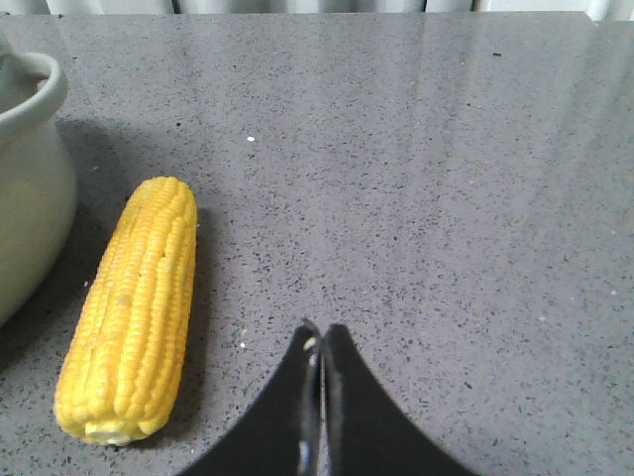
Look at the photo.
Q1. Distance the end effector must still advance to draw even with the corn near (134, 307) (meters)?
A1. 0.101 m

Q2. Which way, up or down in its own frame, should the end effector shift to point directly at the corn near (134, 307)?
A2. down

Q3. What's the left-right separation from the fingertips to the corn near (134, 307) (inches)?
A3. 3.4 in left

